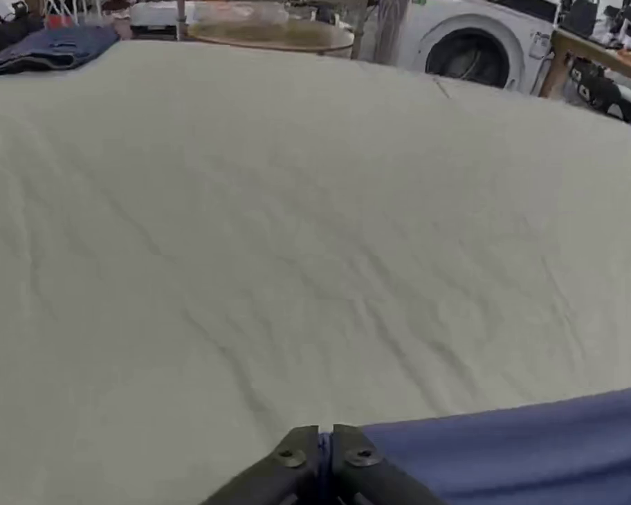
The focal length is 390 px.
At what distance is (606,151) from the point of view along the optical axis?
2.305 feet

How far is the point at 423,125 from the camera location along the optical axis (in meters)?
0.600

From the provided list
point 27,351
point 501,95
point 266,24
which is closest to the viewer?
point 27,351

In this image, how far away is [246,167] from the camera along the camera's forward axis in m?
0.430

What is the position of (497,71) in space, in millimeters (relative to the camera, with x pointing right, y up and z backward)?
(724, 723, -1360)

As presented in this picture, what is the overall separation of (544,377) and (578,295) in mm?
131

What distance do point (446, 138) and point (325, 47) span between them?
110.6 centimetres

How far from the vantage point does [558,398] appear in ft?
0.880

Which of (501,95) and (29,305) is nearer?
(29,305)

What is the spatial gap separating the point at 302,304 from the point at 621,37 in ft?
16.567

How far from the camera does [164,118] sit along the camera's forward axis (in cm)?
49.5

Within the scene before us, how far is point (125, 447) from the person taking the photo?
0.199 meters

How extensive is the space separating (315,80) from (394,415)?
0.619 metres

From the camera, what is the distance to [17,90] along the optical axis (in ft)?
1.732

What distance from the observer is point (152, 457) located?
199 millimetres

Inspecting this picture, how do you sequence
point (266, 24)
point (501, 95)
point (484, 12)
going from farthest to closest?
point (266, 24), point (484, 12), point (501, 95)

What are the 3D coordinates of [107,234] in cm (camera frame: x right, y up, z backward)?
(-18.5, 1.6, -32.0)

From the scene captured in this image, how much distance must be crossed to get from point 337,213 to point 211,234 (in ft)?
0.417

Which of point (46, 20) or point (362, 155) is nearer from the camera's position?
point (362, 155)

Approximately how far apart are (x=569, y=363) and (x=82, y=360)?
1.279 feet

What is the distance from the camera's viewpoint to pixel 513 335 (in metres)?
0.311

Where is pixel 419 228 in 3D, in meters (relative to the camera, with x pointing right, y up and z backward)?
(0.107, 0.025, -0.397)

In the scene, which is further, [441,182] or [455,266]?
[441,182]
